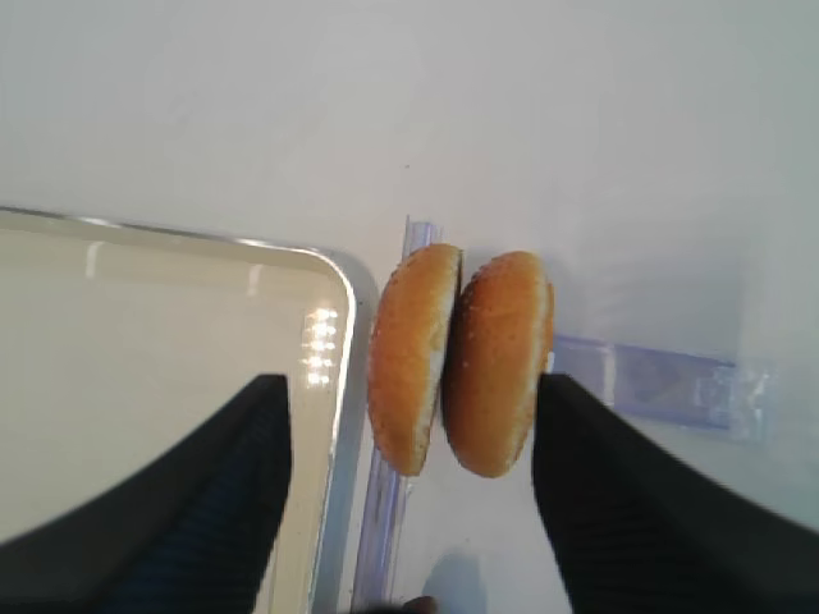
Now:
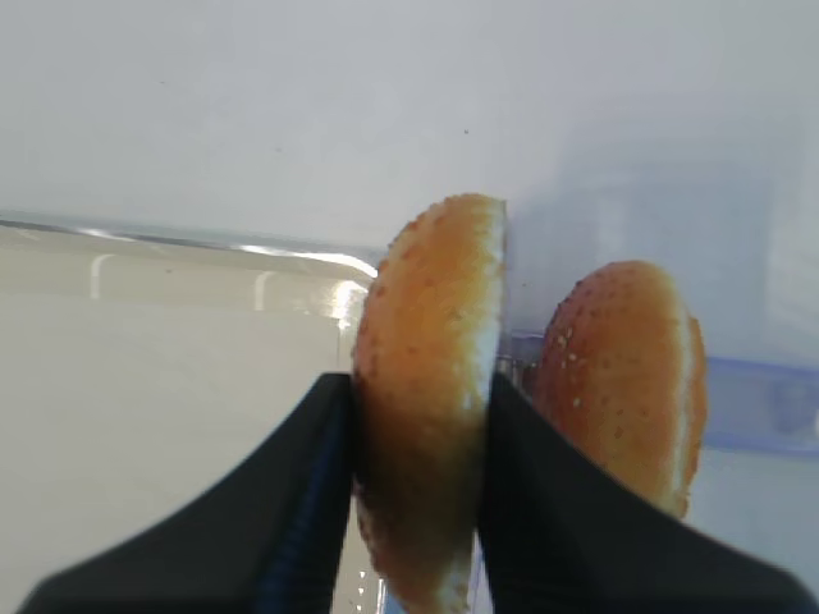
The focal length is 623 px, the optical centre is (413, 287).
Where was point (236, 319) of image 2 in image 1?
[214, 298]
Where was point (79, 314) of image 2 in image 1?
[81, 289]
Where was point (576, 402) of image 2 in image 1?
[471, 335]
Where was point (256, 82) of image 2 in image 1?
[247, 113]
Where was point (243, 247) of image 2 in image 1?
[227, 238]
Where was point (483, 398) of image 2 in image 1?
on the gripper
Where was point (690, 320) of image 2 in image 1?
[546, 283]
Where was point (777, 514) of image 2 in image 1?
hidden
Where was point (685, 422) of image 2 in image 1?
[538, 345]
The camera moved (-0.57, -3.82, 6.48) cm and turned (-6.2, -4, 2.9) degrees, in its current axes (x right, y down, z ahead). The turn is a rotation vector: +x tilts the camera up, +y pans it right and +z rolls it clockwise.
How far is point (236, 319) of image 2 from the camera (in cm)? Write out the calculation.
Match in image 1: (214, 298)
Lens distortion: small
Without the rotation = (214, 298) rotated by (6.2, 4, -2.9) degrees = (260, 240)
Parallax in y = 240 - 319 = -79 px
Pixels from centre = 240 - 287 = -47 px
Depth = (focal length · move down - pixels from centre · move ahead) / parallax = (623 · (-3.82) - (-47) · 6.48) / (-79) = (-2379.86 - (-304.56)) / (-79) = -2075.3 / (-79) = 26.3 cm
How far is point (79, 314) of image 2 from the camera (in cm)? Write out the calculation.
Match in image 1: (81, 289)
Lens distortion: small
Without the rotation = (81, 289) rotated by (6.2, 4, -2.9) degrees = (133, 238)
Parallax in y = 238 - 314 = -76 px
Pixels from centre = 238 - 287 = -49 px
Depth = (focal length · move down - pixels from centre · move ahead) / parallax = (623 · (-3.82) - (-49) · 6.48) / (-76) = (-2379.86 - (-317.52)) / (-76) = -2062.34 / (-76) = 27.1 cm
